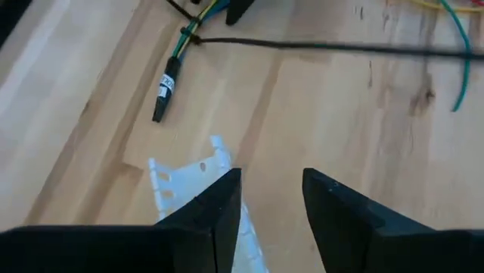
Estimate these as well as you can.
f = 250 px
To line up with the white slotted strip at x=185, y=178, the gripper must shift left.
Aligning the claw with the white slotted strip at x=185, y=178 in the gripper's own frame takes 5.9 centimeters to the left and 4.6 centimeters down.
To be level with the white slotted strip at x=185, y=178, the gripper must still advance 8.4 centimeters.
